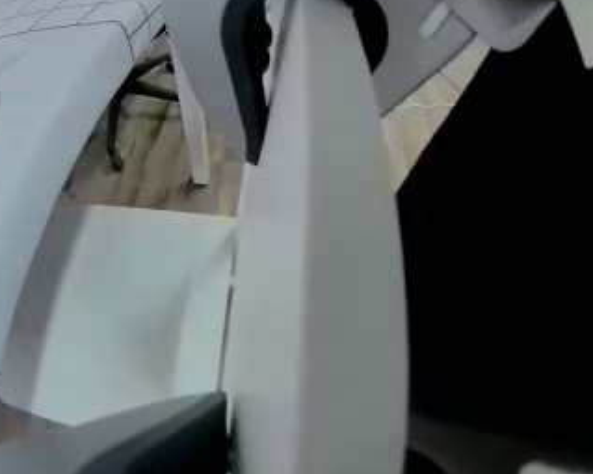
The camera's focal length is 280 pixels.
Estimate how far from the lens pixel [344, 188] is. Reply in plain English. Pixel [344, 188] has a depth from the camera of 2.6 in.
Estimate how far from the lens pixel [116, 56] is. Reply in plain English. Pixel [116, 56] has a depth from the camera of 7.8 in.
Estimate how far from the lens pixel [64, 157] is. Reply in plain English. Pixel [64, 157] has a depth from the camera of 6.2 in.
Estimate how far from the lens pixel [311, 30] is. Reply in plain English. Pixel [311, 30] has a depth from the camera of 2.7 in.
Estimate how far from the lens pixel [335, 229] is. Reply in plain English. Pixel [335, 229] has a depth from the camera of 2.6 in.
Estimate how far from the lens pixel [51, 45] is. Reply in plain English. Pixel [51, 45] has a depth from the camera of 6.8 in.
